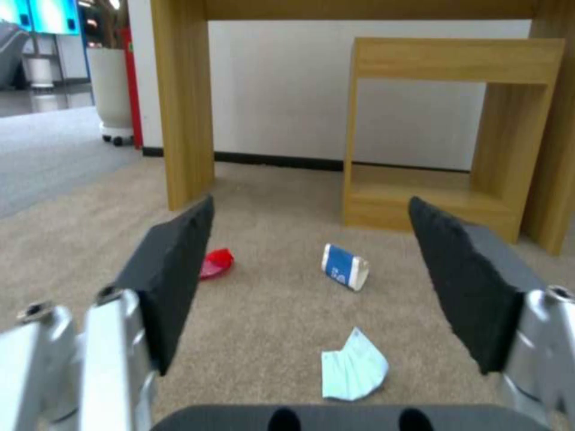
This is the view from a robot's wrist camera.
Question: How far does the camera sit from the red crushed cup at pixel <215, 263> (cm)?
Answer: Roughly 78.4 centimetres.

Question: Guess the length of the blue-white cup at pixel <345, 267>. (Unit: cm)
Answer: Roughly 12.6 centimetres.

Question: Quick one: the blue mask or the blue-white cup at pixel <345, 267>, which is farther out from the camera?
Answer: The blue-white cup.

